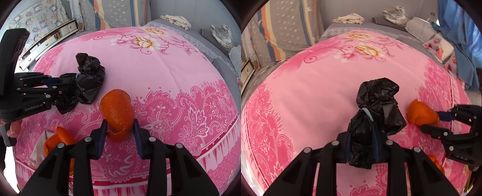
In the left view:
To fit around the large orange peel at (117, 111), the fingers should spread 3.7 cm.
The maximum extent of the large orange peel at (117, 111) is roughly 6.5 cm.
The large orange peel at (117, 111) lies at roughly 10.6 cm from the camera.
